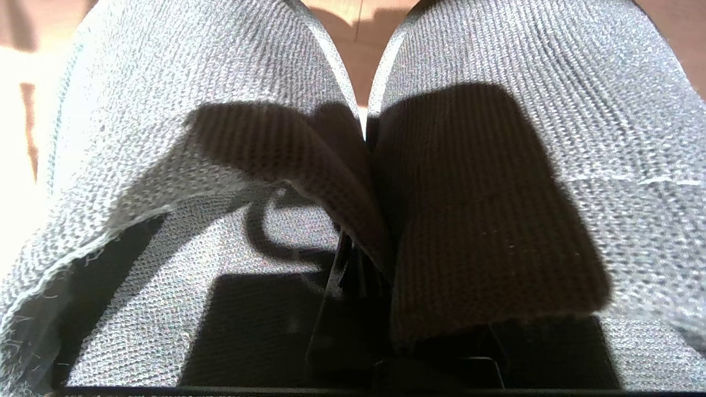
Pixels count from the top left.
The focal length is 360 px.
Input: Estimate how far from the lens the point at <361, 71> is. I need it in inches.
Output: 16.2 inches
